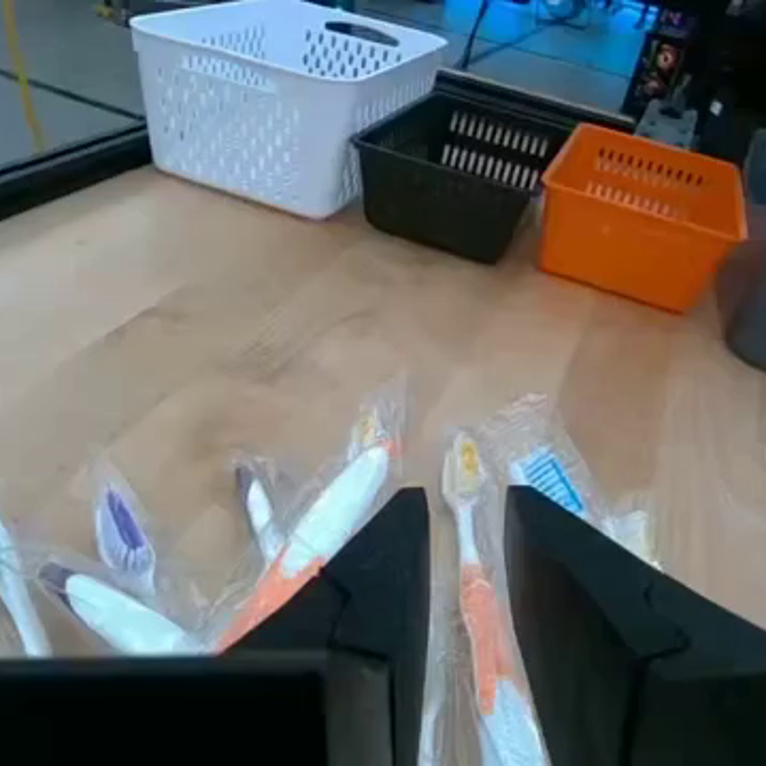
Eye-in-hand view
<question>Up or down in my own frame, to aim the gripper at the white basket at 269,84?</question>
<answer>Shift up.</answer>
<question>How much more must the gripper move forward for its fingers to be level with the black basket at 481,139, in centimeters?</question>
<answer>44.3 cm in the pointing direction.</answer>
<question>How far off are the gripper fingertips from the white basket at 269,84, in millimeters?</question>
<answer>Roughly 333 mm.</answer>
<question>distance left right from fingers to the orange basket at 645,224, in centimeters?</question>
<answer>Something like 12.1 cm right.</answer>
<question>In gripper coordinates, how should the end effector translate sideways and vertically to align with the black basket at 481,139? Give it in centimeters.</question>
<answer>It's 4.9 cm right and 5.6 cm up.</answer>
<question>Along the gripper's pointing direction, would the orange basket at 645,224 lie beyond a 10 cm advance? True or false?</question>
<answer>True</answer>
